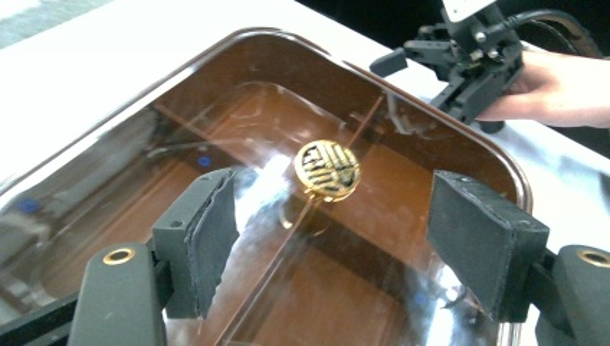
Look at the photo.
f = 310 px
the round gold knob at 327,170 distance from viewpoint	6 inches.
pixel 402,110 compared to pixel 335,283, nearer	Pixel 335,283.
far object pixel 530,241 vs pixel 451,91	Pixel 451,91.
